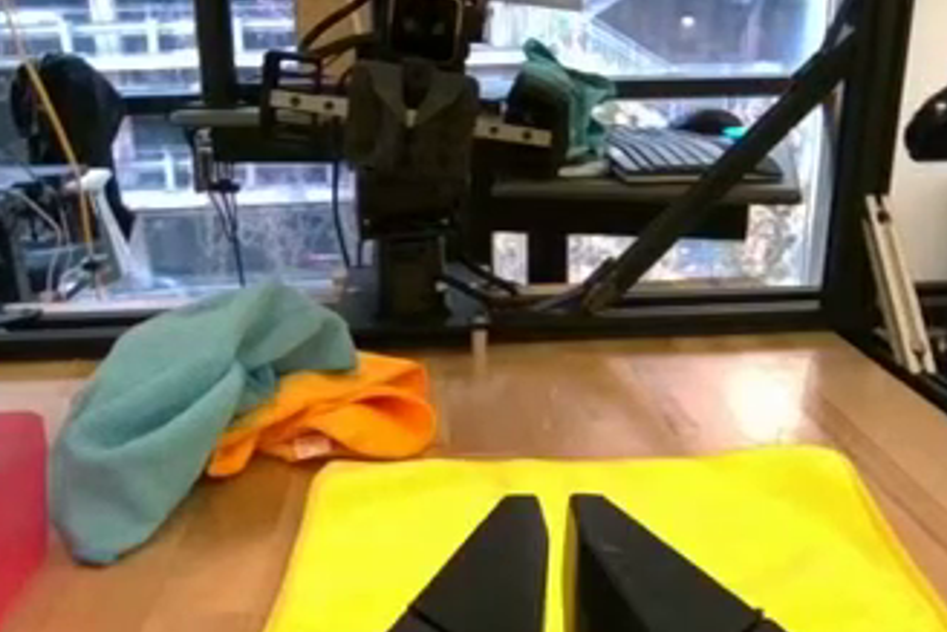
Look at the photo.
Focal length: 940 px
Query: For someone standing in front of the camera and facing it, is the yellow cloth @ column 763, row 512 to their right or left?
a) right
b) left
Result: b
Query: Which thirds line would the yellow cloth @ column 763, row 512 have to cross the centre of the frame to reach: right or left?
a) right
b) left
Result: b
